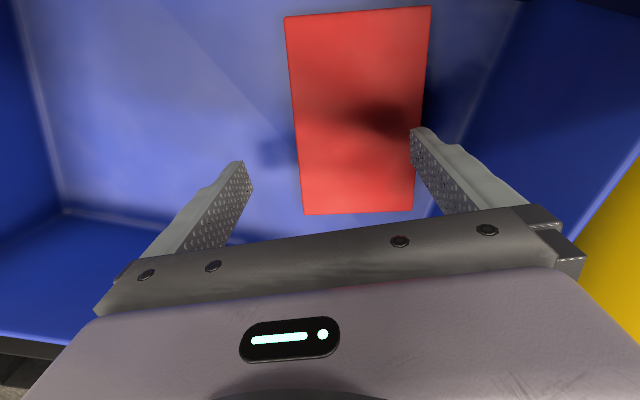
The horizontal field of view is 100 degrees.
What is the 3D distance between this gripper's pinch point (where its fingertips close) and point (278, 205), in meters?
0.074

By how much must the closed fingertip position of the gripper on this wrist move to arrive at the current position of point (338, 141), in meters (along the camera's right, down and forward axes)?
(0.009, -0.017, 0.014)

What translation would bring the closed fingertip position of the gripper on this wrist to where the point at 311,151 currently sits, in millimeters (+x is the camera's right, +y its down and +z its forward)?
(-10, -10, 18)

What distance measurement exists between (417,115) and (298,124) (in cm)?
8.3

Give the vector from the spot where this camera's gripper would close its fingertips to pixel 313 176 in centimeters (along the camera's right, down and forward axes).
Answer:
(-0.9, 0.8, 2.7)

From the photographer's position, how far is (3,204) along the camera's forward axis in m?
0.194

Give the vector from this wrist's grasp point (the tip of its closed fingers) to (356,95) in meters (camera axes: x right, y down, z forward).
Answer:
(0.021, -0.045, 0.000)

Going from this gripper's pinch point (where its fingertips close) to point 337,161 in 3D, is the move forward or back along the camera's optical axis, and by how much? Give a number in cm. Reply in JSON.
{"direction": "forward", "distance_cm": 2.1}

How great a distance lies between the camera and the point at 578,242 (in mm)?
256

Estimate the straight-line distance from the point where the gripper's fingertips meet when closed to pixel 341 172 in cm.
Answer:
2.8

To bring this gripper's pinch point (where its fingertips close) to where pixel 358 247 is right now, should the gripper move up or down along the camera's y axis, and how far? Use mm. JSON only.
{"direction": "down", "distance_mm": 38}

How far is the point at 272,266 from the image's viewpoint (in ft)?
0.229

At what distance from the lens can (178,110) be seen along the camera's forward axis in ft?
0.668

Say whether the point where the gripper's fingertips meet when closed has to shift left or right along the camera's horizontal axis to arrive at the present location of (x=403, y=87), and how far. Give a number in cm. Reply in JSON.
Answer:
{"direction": "right", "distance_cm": 5.1}

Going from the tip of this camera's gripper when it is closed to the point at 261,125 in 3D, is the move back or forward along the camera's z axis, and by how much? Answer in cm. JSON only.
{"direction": "forward", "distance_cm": 2.3}

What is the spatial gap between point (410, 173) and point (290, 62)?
0.116 metres

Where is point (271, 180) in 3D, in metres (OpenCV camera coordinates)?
(-0.041, -0.016, 0.227)

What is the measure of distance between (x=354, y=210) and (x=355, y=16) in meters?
0.133

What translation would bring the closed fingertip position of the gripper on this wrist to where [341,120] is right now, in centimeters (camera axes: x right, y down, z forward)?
(1.1, -3.0, 0.7)

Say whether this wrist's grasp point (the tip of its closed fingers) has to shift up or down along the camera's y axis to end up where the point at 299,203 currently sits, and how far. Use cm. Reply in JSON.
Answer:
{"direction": "down", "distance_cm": 2.9}
